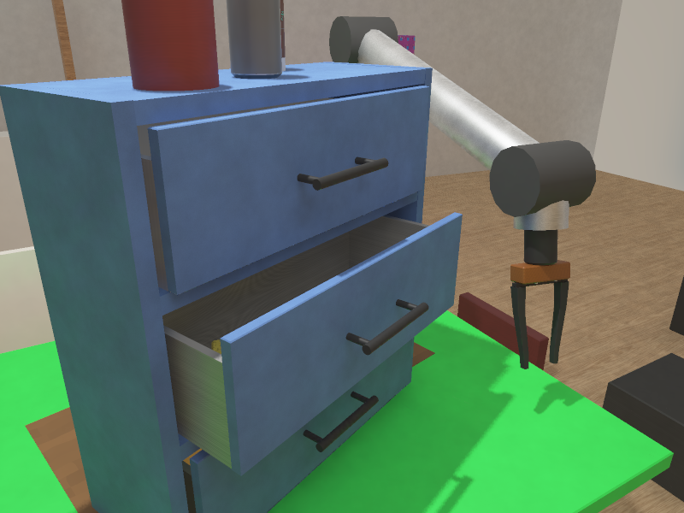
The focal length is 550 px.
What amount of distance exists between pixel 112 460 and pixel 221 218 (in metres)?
0.304

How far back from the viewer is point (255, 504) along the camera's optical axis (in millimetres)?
618

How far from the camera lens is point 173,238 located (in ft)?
1.442

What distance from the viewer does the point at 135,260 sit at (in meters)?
0.429

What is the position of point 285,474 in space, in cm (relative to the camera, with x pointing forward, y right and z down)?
(65.4, -6.6, 25.9)

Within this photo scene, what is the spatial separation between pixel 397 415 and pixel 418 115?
17.26 inches

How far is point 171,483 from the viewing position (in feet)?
1.707

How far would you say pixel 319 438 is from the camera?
651 millimetres

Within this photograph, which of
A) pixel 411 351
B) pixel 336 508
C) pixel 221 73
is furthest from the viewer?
pixel 411 351

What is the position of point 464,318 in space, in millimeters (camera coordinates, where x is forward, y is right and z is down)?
(2310, 513, 259)

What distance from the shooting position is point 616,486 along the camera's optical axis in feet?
2.319

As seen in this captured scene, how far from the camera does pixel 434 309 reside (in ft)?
2.400

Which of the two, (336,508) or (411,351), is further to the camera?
(411,351)

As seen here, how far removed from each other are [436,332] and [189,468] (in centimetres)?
60.8

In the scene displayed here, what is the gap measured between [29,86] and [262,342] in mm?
295

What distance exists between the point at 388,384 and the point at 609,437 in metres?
0.323

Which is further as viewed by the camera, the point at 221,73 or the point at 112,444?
the point at 221,73

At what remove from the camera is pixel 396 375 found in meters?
0.831

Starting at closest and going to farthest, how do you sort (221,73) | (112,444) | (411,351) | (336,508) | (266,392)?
(266,392)
(112,444)
(221,73)
(336,508)
(411,351)

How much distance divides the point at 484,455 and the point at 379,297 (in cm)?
31.5

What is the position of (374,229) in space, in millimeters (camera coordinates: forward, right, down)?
(813, 47, -40)

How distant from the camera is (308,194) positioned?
1.839 feet
